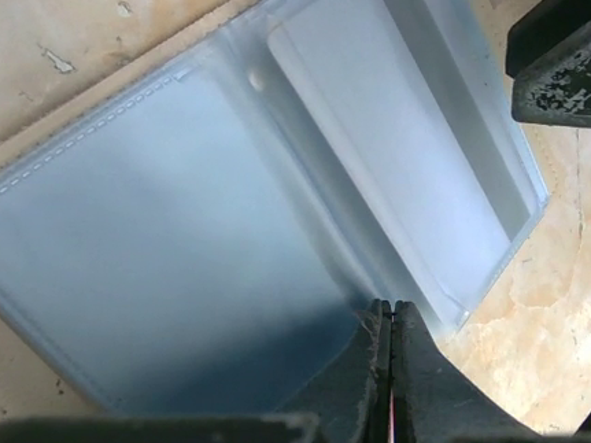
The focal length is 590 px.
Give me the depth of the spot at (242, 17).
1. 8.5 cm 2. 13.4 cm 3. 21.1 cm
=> 2.
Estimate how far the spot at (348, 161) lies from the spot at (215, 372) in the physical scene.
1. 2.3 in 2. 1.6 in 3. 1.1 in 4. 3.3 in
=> 1.
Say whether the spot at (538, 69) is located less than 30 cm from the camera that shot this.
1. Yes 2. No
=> 1.
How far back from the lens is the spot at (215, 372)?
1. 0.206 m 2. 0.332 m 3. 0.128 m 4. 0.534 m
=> 3.
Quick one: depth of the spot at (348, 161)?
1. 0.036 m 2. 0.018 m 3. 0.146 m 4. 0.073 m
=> 3.
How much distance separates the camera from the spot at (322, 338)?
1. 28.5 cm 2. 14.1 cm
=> 2.
